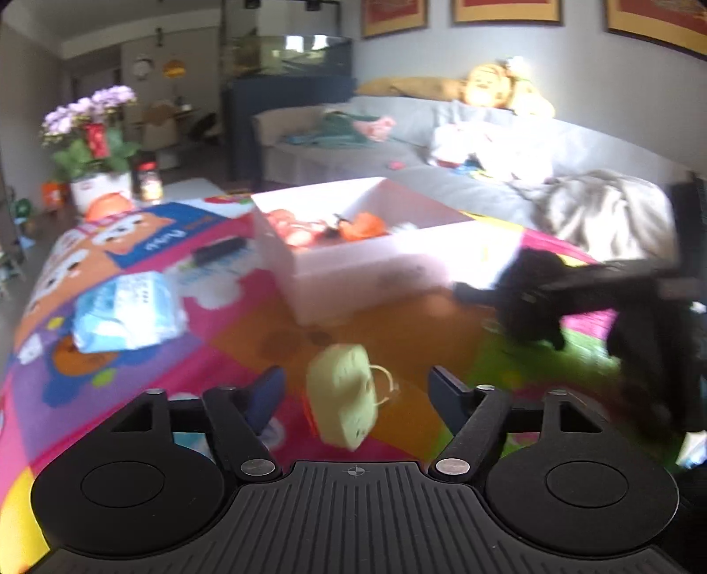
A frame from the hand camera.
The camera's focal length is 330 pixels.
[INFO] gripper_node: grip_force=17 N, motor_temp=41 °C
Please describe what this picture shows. The picture shows a black gripper facing a colourful patterned surface that holds a small pale yellow item, a light-coloured open box and a blue pack, with a grey sofa and purple flowers in the background.
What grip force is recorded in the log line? The recorded grip force is 17 N.
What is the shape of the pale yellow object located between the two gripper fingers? A wedge, like a piece of cheese.
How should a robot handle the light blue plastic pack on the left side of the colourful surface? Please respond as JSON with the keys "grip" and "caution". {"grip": "Grasp gently across the sides of the pack.", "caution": "Avoid squeezing hard, as the soft packaging may deform or tear."}
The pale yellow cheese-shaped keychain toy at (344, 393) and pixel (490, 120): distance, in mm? In the real scene, the pale yellow cheese-shaped keychain toy at (344, 393) and pixel (490, 120) are separated by 1503 mm, point to point.
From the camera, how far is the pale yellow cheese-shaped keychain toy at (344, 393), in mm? The pale yellow cheese-shaped keychain toy at (344, 393) lies at roughly 129 mm from the camera.
